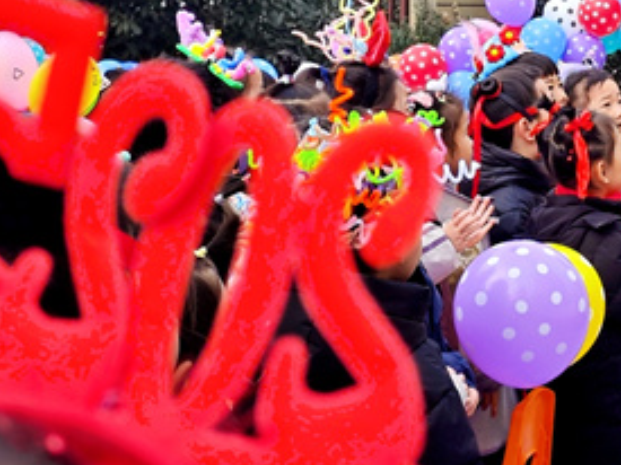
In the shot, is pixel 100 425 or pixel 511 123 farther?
pixel 511 123

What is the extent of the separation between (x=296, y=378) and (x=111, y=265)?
116mm

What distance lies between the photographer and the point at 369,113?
170 inches

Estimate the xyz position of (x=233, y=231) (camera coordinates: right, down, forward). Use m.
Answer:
(-0.14, 0.00, 2.88)

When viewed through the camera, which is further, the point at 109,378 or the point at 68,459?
the point at 109,378

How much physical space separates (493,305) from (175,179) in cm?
250

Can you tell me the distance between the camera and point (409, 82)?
21.1 feet

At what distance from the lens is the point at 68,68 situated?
0.88 meters

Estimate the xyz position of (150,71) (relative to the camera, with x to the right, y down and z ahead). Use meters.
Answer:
(-0.09, -0.09, 0.90)

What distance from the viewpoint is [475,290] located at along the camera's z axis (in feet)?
11.1

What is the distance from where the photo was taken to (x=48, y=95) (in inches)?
35.1

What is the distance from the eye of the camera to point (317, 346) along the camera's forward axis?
248cm

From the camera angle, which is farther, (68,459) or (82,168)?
(82,168)

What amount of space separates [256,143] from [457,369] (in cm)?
253

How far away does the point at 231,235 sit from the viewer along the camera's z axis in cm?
287

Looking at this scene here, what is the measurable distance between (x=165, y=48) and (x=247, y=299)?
441 inches

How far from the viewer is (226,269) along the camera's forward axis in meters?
2.82

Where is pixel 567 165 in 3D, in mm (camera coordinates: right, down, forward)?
(648, -166, 3966)

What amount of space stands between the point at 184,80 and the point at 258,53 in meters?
11.6

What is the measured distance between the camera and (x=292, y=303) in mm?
2306

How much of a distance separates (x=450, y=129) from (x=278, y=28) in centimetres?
735

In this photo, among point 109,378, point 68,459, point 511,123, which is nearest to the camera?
point 68,459

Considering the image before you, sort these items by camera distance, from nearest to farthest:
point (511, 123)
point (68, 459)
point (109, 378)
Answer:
point (68, 459)
point (109, 378)
point (511, 123)
